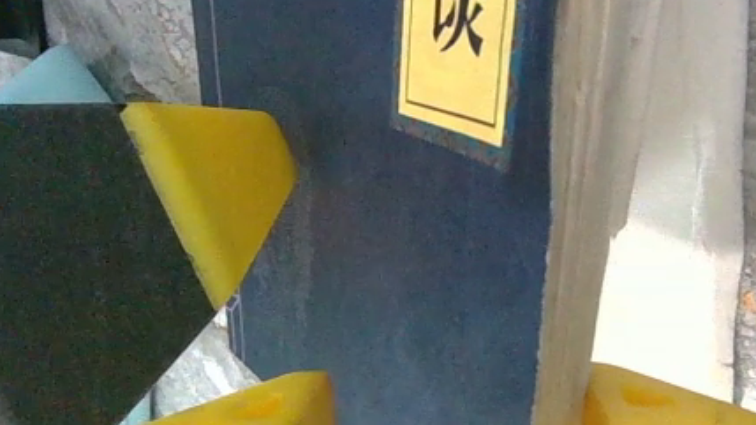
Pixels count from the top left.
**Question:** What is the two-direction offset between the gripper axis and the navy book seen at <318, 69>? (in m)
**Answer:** left by 0.025, up by 0.027

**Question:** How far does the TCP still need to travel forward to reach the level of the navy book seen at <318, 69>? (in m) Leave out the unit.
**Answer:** 0.058

